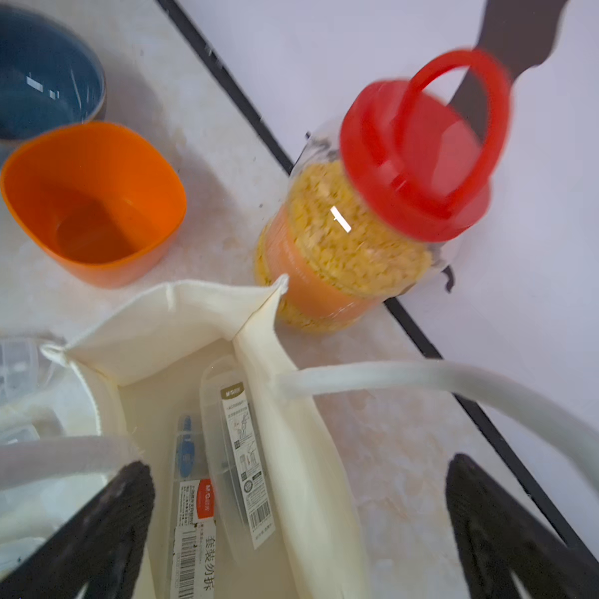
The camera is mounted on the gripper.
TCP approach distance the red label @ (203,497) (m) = 0.096
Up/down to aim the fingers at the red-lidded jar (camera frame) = up
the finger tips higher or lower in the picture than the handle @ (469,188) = lower
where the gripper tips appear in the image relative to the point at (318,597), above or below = above
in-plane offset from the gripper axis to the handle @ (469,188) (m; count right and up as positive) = [+0.092, +0.051]
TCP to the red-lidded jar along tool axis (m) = 0.131
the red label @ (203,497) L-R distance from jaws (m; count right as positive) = -0.073
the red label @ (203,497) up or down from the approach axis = down
